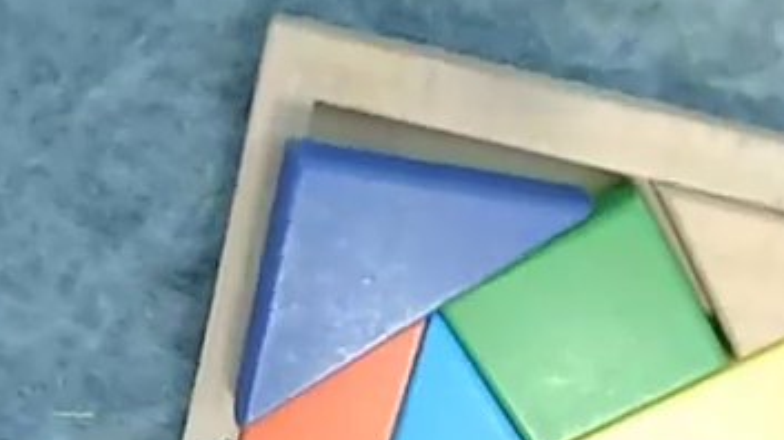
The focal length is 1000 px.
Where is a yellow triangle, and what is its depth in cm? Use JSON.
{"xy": [778, 418], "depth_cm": 17.0}
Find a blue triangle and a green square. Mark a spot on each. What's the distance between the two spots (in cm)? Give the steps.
Blue triangle: pixel (378, 236), depth ≈ 15.5 cm
Green square: pixel (591, 330), depth ≈ 16.3 cm
Offset in the image plane ≈ 3.8 cm
Depth offset = 16.3 - 15.5 = 0.8 cm
Straight-line distance = √(offset in the image plane² + depth offset²) = √(3.8² + 0.8²) = 3.9 cm
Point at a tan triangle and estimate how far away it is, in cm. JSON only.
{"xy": [778, 274], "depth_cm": 15.9}
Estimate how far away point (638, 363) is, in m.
0.17
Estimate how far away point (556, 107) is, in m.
0.15
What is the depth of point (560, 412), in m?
0.17
